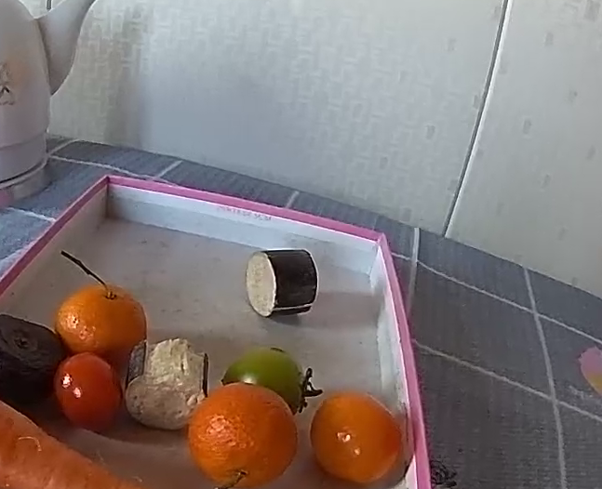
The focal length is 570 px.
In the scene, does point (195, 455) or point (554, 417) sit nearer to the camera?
point (195, 455)

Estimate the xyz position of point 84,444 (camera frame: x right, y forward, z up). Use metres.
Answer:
(-0.080, 0.195, -0.076)

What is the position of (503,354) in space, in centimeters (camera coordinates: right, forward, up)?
(13.0, 34.0, -6.3)

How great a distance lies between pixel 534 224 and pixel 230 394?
371mm

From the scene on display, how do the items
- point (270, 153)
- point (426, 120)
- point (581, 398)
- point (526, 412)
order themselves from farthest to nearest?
point (270, 153), point (426, 120), point (581, 398), point (526, 412)

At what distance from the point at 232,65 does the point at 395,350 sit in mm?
297

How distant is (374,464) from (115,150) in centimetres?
38.4

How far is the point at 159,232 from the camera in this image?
1.188ft

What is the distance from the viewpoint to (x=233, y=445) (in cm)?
18.1

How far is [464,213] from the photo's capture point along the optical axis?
1.586ft

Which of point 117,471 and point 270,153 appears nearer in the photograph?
point 117,471

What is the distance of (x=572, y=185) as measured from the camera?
45.3 centimetres

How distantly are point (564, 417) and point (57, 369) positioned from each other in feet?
0.900

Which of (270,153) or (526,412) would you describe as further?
(270,153)

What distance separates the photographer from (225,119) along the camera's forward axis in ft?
1.601

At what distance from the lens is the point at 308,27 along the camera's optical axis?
44.6cm

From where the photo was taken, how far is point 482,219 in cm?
48.3

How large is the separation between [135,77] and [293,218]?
22.8 cm

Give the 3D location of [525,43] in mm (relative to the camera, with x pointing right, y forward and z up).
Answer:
(189, 419, 162)

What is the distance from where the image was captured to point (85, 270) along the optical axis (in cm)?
30.3

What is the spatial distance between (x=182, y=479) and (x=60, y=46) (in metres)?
0.322

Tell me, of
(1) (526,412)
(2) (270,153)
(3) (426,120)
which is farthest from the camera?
(2) (270,153)

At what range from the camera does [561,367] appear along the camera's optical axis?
1.136ft
